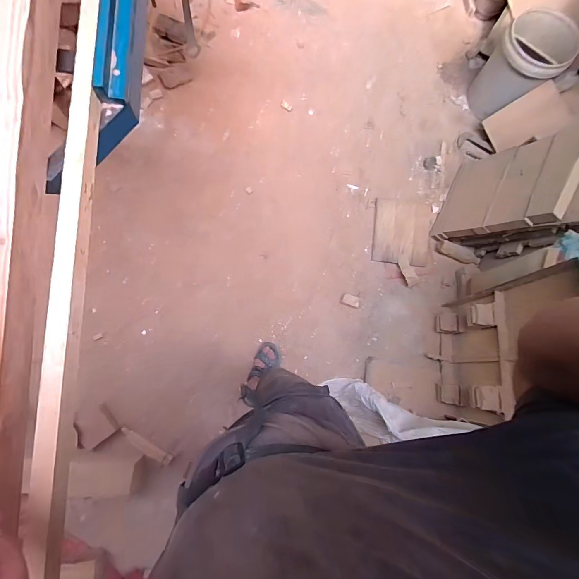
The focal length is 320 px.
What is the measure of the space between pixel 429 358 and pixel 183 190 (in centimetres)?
133.4

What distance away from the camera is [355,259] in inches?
60.52

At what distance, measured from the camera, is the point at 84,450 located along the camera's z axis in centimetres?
127.3

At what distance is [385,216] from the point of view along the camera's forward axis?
1.55 metres

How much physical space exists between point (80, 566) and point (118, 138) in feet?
4.81

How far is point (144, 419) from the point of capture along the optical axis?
133.8 centimetres

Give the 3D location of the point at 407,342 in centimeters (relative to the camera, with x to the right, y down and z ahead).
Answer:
(53.9, 24.2, 145.1)

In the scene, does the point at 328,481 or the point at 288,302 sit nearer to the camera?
the point at 328,481

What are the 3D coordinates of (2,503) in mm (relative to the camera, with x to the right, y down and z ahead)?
(-476, 356, 529)

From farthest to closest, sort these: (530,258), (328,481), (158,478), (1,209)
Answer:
(158,478) → (530,258) → (1,209) → (328,481)

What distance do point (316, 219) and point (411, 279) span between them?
0.53m

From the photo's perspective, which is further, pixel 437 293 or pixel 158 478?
pixel 437 293

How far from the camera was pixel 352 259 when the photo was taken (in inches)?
60.50

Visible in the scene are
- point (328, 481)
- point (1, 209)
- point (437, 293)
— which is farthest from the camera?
point (437, 293)

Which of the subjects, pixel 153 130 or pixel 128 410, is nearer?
pixel 128 410

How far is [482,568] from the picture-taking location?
0.19 meters

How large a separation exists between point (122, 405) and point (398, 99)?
1.97m

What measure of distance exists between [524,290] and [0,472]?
1.34 metres

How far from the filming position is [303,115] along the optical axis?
160.4cm

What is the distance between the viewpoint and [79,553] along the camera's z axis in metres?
1.17

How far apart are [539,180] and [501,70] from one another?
65.8 centimetres

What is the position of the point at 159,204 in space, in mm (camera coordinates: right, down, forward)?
(-588, -383, 1438)

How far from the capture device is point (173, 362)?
140.5 centimetres
